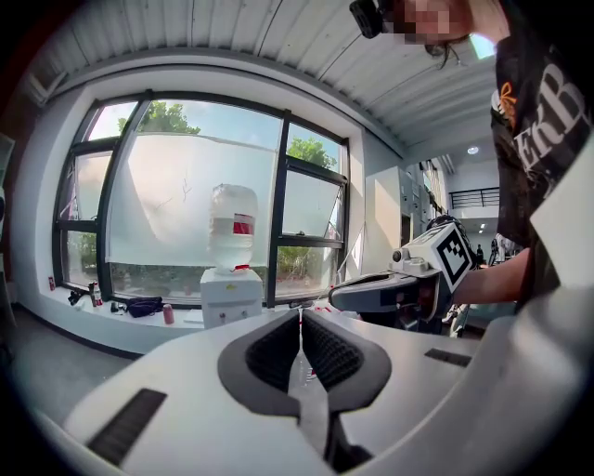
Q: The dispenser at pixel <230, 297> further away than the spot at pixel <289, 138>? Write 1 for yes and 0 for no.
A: 0
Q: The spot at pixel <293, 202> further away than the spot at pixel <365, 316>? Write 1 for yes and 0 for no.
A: 1
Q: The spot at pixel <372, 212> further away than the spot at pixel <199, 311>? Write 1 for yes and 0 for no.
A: 1
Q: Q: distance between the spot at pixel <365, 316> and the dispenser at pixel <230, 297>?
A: 0.64 m
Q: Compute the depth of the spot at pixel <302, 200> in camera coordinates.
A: 1.52 m
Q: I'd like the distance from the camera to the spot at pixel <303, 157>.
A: 1.55 m
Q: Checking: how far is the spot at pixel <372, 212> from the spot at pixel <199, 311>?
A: 1.97 m
